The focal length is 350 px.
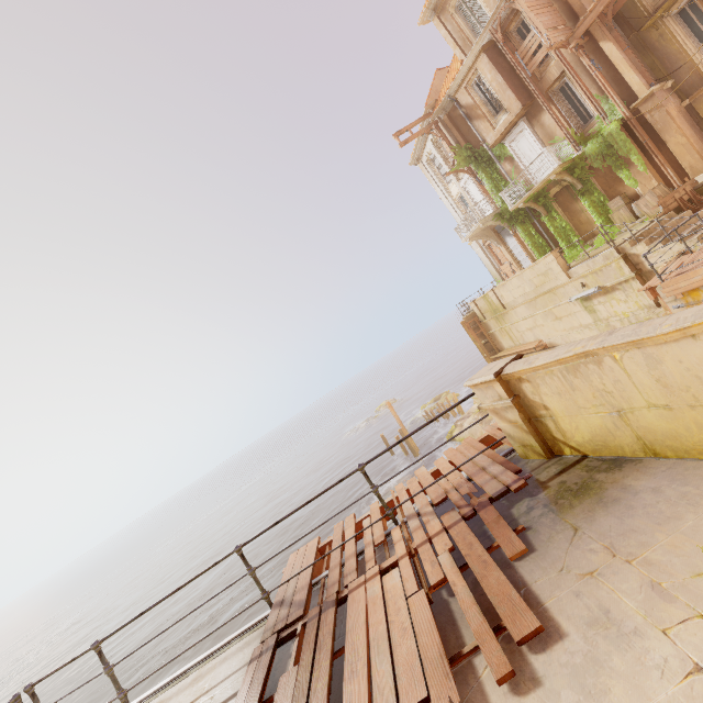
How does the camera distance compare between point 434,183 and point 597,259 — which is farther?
point 434,183

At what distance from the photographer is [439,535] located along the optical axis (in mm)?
3842

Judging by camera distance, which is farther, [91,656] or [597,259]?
[91,656]

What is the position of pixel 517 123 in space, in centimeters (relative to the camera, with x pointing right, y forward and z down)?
(935, 1975, -1281)

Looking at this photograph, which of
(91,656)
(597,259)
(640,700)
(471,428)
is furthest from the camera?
(91,656)

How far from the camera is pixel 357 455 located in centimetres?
4906

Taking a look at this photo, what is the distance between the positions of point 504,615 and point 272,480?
8037cm

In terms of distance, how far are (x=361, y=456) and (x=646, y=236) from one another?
3933 centimetres

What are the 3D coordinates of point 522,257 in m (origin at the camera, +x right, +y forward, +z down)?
(11.96, 24.61, -6.58)

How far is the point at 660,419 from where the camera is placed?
2.93m

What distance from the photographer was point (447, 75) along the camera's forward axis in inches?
876

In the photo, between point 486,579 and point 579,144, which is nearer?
point 486,579

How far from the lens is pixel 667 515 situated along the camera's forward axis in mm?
2557

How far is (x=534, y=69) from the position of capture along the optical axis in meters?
18.1

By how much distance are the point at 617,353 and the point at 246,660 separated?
16.8 ft

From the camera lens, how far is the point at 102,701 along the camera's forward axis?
25.4 m

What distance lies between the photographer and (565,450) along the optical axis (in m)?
4.00

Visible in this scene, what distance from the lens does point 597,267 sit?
14656 mm

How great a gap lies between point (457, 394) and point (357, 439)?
24.0m

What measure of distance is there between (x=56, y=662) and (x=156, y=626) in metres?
24.4

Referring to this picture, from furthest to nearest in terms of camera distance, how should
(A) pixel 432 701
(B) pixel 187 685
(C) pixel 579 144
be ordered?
1. (C) pixel 579 144
2. (B) pixel 187 685
3. (A) pixel 432 701

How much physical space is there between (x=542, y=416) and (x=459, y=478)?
57.5 inches

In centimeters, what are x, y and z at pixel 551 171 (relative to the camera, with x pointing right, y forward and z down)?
(1026, 1798, -919)
